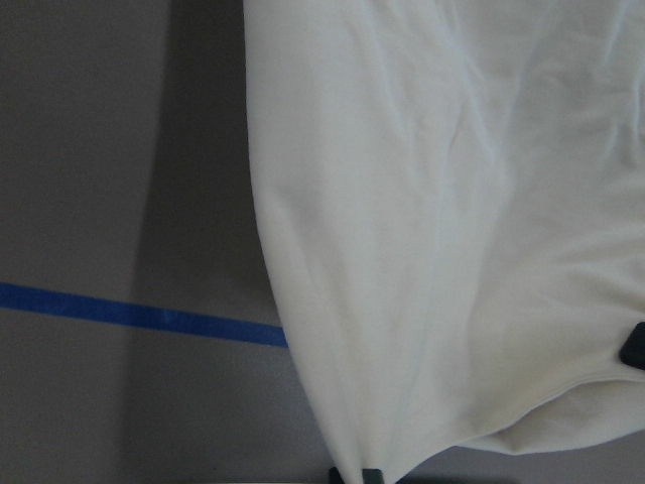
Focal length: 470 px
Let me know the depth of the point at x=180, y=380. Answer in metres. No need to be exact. 0.22 metres
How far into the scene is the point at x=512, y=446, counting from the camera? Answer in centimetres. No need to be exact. 24 centimetres
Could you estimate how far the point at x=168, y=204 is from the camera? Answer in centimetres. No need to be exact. 20 centimetres
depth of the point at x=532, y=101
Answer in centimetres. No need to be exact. 25 centimetres
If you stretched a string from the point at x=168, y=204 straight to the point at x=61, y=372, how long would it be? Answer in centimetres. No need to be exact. 8 centimetres
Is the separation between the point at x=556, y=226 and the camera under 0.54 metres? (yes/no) Yes
